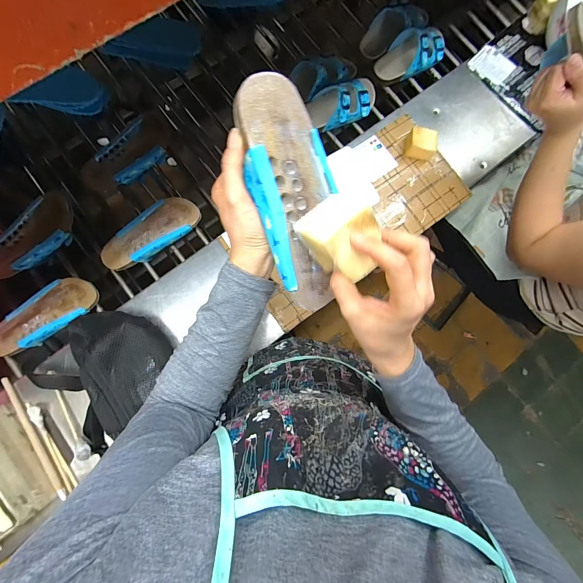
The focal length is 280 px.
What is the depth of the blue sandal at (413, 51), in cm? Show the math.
Edges: (373, 70), (443, 36)
True size ~ 18.5 cm
Apparent size = sqrt((443 - 373)**2 + (70 - 36)**2) = 78 px
Distance = focal length * true size / apparent size = 280 * 18.5 / 78 = 66.4 cm
